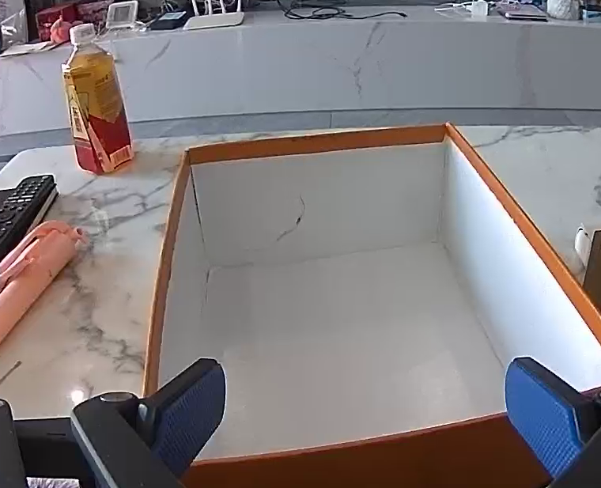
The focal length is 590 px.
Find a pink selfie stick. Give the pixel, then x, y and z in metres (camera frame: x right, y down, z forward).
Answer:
(23,289), at (-0.245, 0.041, 0.479)

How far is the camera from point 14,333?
462mm

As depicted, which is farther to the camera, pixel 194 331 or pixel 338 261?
pixel 338 261

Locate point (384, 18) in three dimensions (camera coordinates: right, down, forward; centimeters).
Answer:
(26.2, -73.1, 180.6)

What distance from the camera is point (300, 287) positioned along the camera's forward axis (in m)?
0.484

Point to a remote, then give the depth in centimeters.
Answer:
[10, 225], 56.3 centimeters

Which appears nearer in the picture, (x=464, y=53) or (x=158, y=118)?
(x=464, y=53)

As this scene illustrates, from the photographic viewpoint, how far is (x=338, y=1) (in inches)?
79.02

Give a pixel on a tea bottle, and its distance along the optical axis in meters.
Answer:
[96,103], 0.663 meters

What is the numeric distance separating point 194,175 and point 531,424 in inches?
15.10

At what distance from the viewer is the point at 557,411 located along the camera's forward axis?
104 mm

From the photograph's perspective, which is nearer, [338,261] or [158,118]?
[338,261]

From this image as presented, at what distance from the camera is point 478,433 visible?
218mm

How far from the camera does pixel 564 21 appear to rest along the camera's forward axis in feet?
5.723

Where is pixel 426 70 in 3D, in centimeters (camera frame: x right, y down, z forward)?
(40.6, -56.8, 184.7)

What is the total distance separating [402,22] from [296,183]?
1.484m

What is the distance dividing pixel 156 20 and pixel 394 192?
175.6 centimetres

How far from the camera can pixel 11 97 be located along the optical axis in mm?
1995

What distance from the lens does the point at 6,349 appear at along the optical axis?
0.445m

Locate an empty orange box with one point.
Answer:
(366,319)

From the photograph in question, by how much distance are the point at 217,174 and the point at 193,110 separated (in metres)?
1.593
